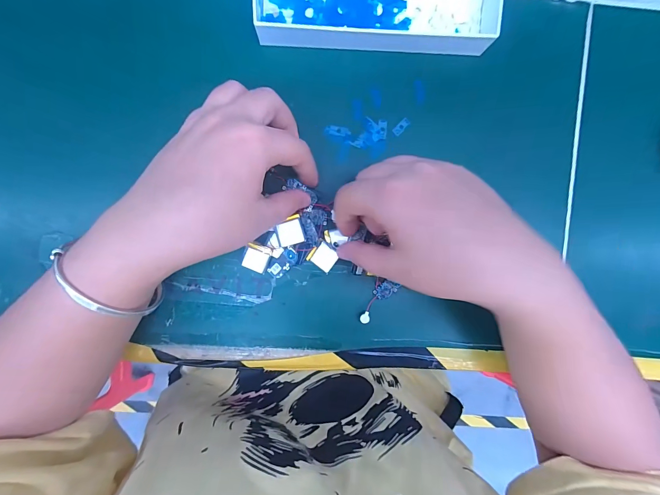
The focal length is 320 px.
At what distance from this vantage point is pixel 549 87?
10.45 inches

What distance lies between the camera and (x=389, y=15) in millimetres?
254

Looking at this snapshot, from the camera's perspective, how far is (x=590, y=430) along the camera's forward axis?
222mm

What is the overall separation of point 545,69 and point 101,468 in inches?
17.33

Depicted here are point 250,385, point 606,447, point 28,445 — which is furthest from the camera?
point 250,385

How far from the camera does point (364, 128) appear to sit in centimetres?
26.1

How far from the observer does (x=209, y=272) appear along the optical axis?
10.13 inches

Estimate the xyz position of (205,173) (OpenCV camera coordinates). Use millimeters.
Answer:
(-67, -39, 171)

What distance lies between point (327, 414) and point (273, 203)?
0.192 m

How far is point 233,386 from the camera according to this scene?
1.038 feet

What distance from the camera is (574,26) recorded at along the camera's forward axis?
0.869 ft

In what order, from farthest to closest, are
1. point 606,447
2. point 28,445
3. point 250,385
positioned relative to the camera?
1. point 250,385
2. point 606,447
3. point 28,445

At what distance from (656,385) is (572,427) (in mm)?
404

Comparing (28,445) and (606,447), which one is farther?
(606,447)

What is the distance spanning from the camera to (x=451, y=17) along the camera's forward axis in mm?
255

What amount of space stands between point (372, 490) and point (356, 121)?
0.267 meters

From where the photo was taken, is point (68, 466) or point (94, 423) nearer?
point (68, 466)

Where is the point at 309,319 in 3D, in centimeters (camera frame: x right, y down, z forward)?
(-1.7, 6.0, 26.2)

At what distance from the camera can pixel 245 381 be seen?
323 mm

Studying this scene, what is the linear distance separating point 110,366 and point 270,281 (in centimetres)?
12.5

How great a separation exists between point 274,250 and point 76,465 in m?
0.193

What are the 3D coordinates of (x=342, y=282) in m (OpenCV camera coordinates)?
(0.010, 0.030, 0.263)

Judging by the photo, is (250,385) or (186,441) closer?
(186,441)
